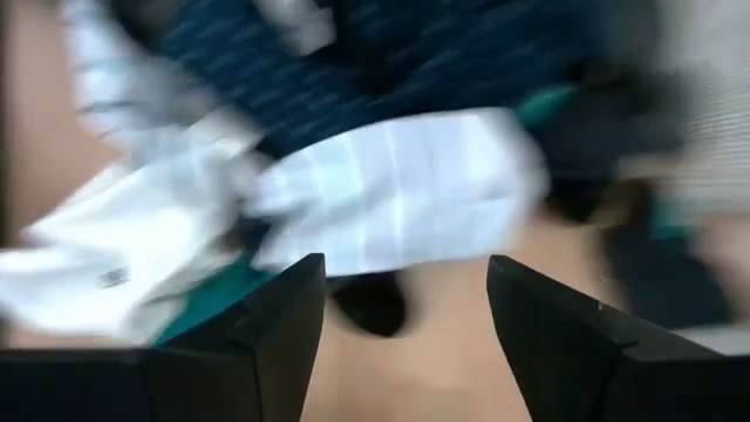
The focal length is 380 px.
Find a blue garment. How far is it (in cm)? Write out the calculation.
Location: (425, 56)
Endpoints: (203, 79), (567, 79)
Apparent size = 567 - 203 = 364 px
Physical size ≈ 21.0 cm
Depth = focal length × physical size / apparent size = 380 × 21.0 / 364 = 21.9 cm
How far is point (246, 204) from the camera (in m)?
0.214
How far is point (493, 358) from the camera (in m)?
0.261
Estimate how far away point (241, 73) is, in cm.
19.6
